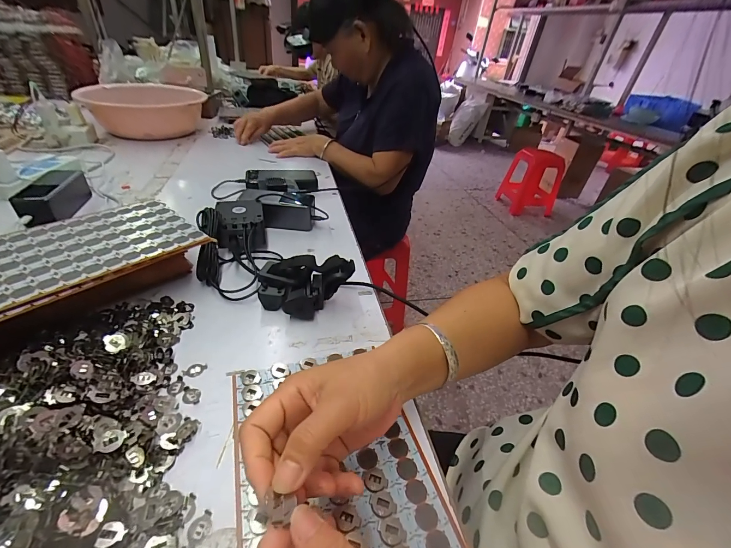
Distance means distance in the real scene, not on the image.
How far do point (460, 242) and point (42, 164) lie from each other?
1898 mm

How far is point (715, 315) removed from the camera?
0.175m

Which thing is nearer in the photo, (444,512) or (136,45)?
(444,512)

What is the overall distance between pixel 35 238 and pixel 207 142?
0.715m

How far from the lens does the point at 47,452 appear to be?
0.758 feet

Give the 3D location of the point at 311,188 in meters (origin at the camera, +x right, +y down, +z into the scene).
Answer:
(-0.117, -0.187, 0.701)

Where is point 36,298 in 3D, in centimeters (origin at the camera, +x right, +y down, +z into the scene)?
(-30.6, 2.3, 29.9)

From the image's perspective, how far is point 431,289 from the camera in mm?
1663

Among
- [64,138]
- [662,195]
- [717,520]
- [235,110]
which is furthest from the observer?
[235,110]

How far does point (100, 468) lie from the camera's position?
245 mm

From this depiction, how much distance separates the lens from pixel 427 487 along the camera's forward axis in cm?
26.9

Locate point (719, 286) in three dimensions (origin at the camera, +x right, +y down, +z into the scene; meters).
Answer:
(0.195, 0.007, 0.177)

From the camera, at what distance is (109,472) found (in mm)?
247

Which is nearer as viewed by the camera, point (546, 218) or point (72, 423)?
point (72, 423)

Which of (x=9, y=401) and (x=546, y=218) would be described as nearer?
(x=9, y=401)

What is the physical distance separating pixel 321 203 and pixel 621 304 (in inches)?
24.04

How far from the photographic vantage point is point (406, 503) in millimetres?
259

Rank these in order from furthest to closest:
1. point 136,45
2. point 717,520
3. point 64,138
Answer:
point 136,45 > point 64,138 > point 717,520

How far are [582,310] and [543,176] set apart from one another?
2.529 metres

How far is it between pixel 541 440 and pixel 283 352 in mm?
265

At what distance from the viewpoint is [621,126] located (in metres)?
2.203

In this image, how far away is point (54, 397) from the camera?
26.8cm

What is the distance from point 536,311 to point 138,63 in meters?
1.892
